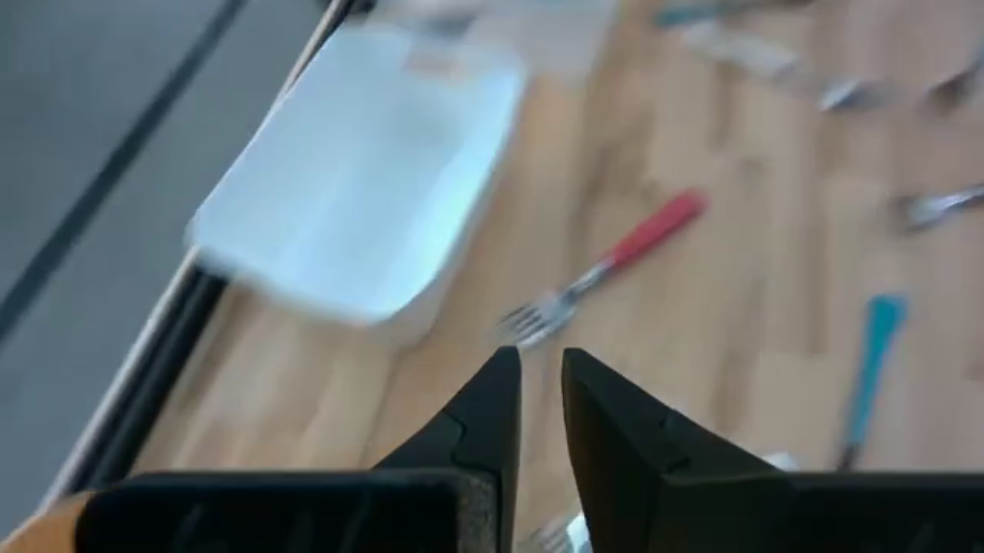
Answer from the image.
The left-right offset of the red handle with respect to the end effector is 4.8 inches right.
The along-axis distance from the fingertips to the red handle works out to 10.2 inches.
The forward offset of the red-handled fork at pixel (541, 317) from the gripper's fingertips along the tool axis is 8.1 inches.
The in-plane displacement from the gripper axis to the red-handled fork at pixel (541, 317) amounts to 0.8 inches right and 3.2 inches down.
